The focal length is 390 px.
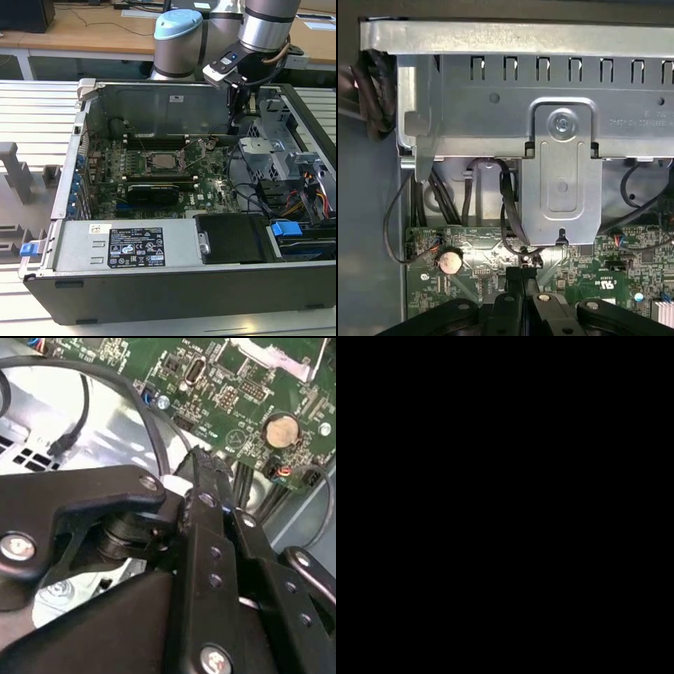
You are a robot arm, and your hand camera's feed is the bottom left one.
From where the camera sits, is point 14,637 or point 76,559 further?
point 76,559

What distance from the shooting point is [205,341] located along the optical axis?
215 millimetres

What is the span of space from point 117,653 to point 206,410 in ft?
0.626

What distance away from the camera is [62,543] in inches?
3.77

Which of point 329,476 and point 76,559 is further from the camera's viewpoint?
point 329,476

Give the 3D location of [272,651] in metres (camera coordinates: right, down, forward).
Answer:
(0.022, 0.030, 0.081)

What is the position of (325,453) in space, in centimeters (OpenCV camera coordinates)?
(10.0, -3.3, 24.4)

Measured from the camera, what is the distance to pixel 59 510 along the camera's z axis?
8.5cm

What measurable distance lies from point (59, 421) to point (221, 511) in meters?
0.165

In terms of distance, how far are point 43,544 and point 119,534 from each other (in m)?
0.037

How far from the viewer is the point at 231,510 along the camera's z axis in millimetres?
134

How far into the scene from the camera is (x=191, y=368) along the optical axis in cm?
21.9

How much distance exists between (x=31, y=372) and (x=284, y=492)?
18.5cm

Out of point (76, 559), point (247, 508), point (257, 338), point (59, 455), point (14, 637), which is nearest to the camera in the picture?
point (14, 637)

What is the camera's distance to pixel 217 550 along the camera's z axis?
95 mm

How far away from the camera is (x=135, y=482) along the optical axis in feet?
0.367

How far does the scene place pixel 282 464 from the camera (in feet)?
0.775

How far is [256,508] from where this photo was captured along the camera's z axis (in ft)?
0.925

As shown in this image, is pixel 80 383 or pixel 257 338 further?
pixel 80 383

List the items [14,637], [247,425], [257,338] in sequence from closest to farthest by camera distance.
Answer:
1. [14,637]
2. [257,338]
3. [247,425]

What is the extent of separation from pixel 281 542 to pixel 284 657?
0.190m

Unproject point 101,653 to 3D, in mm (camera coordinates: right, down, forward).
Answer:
(-11, 24, 63)

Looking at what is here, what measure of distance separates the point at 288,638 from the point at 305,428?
18.6 cm
